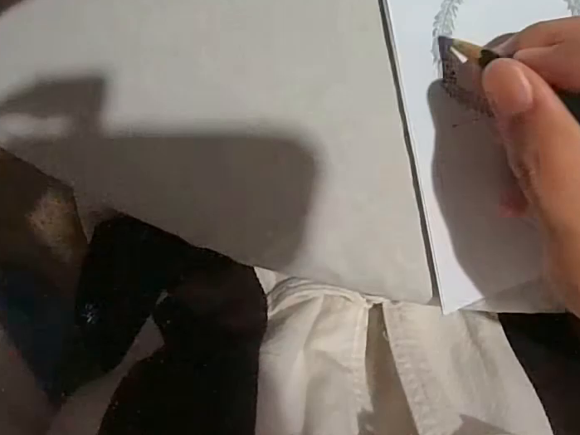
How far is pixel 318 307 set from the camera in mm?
254

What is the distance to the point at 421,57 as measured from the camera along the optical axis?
150 mm

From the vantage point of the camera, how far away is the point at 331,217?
0.583 feet

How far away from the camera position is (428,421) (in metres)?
0.189

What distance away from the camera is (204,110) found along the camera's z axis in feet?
0.502

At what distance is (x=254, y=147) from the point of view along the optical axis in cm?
16.2

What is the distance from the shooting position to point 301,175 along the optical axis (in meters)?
0.168
